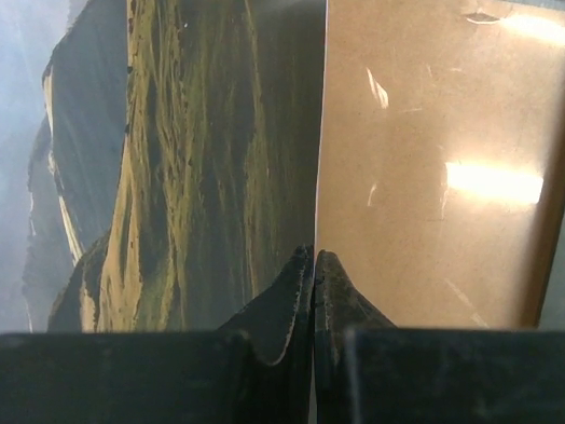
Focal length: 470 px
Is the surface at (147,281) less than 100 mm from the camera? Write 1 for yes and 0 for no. 0
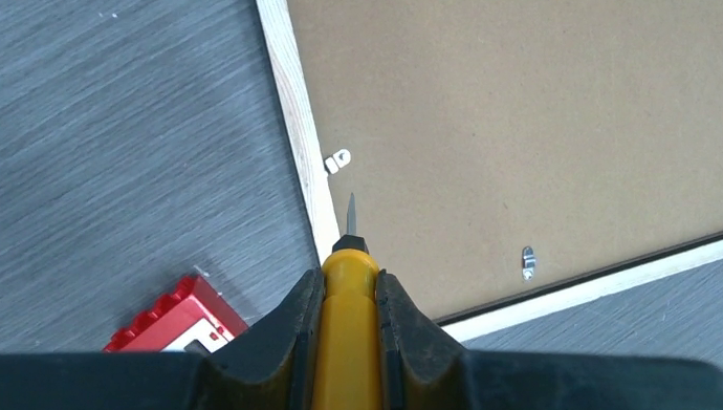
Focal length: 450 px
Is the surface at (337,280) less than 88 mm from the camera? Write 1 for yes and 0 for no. 0
